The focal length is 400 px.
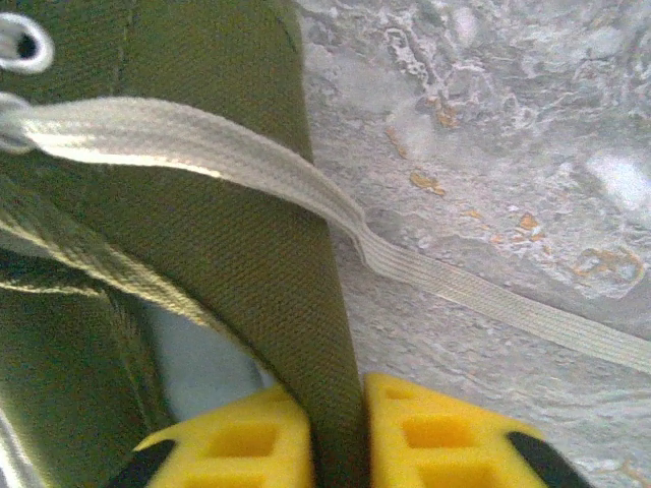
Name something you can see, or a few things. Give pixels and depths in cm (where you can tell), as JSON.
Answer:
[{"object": "flat ribbed cream lace", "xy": [183, 137]}, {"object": "olive shoe", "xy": [203, 254], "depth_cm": 6.6}, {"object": "metal eyelet", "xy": [22, 43], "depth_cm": 6.2}]

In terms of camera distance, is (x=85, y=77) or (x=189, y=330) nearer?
(x=85, y=77)

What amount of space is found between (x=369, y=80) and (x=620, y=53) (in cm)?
7.3

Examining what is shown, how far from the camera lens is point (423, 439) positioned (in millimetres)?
72

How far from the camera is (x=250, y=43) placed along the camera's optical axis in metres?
0.080

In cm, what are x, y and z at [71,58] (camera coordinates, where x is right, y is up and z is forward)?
(-4.2, 3.0, 6.4)

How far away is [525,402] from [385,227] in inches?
2.90

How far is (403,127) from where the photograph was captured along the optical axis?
116 mm

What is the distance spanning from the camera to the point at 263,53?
81 mm

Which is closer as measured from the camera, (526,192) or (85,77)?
(85,77)

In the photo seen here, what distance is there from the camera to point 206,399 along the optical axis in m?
0.124

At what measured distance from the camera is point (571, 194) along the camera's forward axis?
119 millimetres

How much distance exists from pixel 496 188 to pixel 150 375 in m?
0.119

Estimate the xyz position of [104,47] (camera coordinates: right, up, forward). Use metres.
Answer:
(-0.038, 0.033, 0.066)

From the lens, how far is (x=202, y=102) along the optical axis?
2.79 inches

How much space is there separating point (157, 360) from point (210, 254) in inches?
2.85

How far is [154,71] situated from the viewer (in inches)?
2.68
